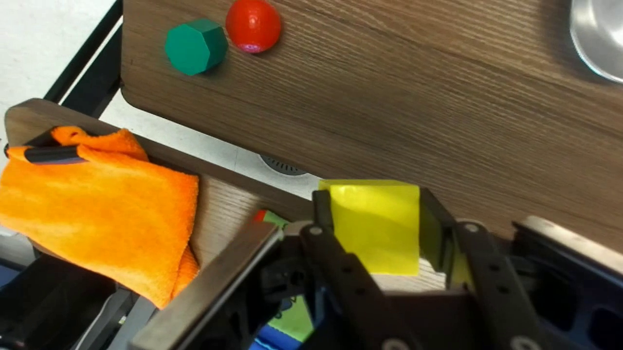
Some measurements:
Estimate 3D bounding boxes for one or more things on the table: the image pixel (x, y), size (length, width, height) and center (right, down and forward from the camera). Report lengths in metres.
- green hexagonal block: [195, 47], [0.038, 0.037, 0.040], [-0.092, -0.109, 0.299] m

